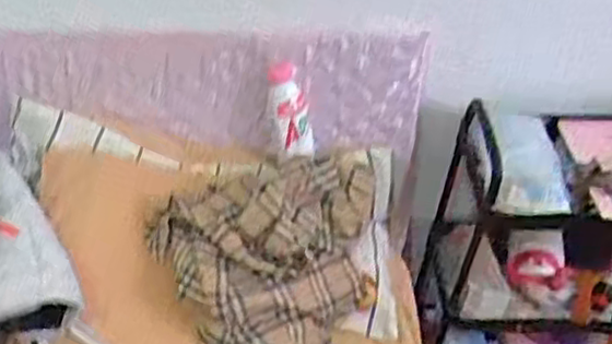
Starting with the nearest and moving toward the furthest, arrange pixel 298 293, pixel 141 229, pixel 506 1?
pixel 506 1
pixel 298 293
pixel 141 229

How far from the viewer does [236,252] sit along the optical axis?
1.068m

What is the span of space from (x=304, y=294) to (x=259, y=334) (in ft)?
0.310

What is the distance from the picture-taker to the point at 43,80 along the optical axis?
1.226m

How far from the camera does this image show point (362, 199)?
1.185 meters

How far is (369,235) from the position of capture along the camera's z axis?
119.2 centimetres

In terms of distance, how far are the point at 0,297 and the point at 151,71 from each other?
43.1 centimetres

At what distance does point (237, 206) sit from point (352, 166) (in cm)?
19.8

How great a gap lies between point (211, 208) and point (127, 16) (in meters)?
0.341

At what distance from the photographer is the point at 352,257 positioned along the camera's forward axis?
1175 millimetres

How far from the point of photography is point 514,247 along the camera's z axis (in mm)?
1300

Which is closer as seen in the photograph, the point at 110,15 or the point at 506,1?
the point at 506,1

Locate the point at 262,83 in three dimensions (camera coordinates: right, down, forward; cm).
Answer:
(-6.8, -13.6, 120.1)

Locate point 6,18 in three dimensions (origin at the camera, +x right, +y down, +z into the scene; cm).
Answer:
(-48.0, -25.0, 119.5)

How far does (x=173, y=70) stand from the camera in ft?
3.924

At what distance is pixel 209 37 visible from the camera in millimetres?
1258

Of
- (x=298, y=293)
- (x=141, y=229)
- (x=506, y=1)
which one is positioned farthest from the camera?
(x=141, y=229)

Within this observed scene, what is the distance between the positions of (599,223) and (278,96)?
1.592 ft

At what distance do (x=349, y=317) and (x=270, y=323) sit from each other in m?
0.140

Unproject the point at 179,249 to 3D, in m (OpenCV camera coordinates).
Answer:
(-0.176, 0.108, 1.058)

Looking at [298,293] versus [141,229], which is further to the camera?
[141,229]

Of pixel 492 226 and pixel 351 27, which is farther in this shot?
pixel 492 226

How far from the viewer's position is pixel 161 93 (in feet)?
4.016
